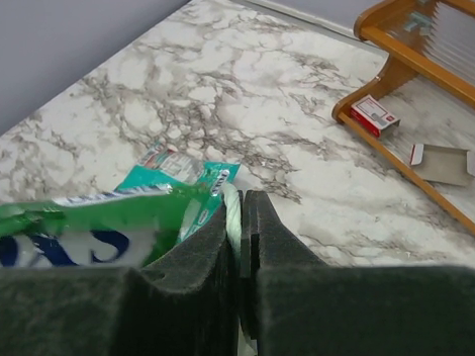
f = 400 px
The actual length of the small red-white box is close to 0.069 m.
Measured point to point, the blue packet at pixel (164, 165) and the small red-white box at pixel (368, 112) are 0.310 m apart.
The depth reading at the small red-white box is 0.595 m.
